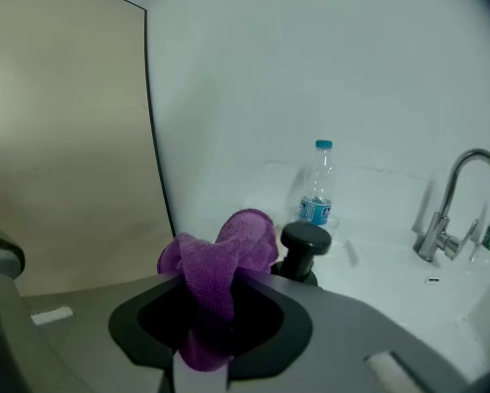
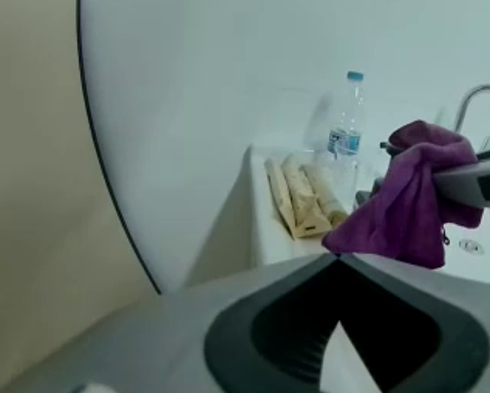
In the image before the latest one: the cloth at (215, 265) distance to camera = 7.6 cm.
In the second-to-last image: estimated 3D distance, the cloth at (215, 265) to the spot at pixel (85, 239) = 48.1 cm.
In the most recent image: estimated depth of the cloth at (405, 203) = 16.7 cm.
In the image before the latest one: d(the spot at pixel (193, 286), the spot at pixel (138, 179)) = 50.2 cm.
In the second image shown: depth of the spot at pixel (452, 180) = 13.9 cm.
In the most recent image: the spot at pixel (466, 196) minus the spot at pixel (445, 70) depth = -25.4 cm.
